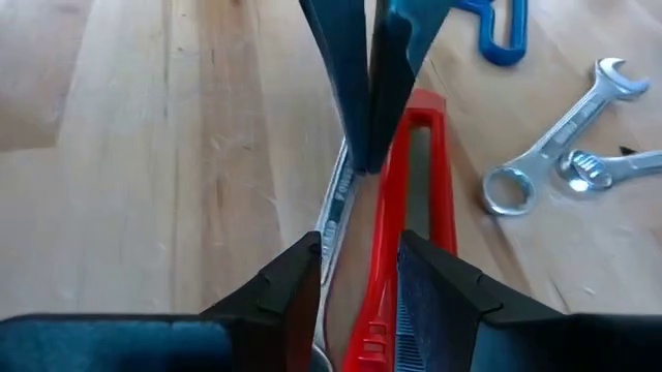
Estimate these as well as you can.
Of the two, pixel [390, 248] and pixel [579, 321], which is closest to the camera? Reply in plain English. I'd say pixel [579, 321].
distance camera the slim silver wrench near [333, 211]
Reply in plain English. Roughly 12.0 centimetres.
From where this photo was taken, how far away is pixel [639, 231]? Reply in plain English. Approximately 12.7 centimetres.
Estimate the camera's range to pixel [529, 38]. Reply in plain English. Looks like 17.8 centimetres.
